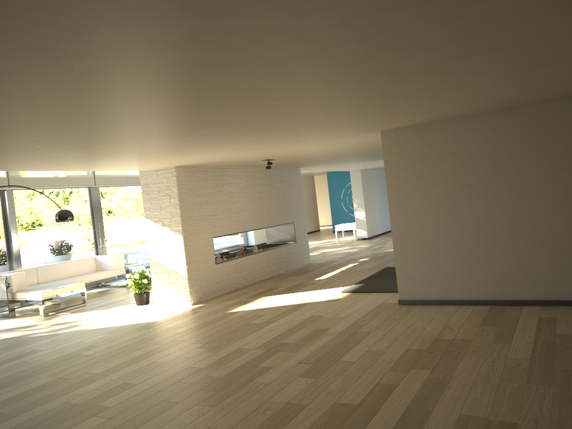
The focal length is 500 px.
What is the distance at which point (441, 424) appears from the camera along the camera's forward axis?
2.66 m

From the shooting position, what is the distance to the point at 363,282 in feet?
23.4

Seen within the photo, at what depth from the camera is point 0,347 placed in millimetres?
5671

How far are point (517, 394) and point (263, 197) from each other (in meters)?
6.25

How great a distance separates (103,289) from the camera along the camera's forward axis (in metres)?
9.66

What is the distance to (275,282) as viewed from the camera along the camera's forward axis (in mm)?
8111

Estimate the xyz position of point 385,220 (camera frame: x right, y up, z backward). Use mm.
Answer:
(3023, -373, -15102)

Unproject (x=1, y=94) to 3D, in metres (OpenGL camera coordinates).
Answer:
(-1.37, 0.55, -2.39)

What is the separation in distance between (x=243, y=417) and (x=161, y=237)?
4387 millimetres

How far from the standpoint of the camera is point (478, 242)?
509 centimetres

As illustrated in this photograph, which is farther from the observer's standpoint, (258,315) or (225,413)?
(258,315)

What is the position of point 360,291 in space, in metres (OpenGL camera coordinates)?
(0.98, -1.09, -6.50)

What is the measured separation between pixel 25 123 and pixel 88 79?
1.06 meters

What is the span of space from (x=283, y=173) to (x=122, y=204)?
410 centimetres

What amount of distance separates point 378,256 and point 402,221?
4.62 meters

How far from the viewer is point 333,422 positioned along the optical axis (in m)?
2.83

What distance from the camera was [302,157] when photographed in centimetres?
781

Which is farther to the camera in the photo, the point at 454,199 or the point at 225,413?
the point at 454,199

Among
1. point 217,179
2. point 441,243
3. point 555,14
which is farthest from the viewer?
point 217,179

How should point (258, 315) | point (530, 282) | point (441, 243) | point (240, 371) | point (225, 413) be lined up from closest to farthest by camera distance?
point (225, 413) < point (240, 371) < point (530, 282) < point (441, 243) < point (258, 315)

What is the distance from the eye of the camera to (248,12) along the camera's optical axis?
5.66 feet

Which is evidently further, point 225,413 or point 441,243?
point 441,243

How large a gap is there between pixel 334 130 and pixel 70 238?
7080 millimetres
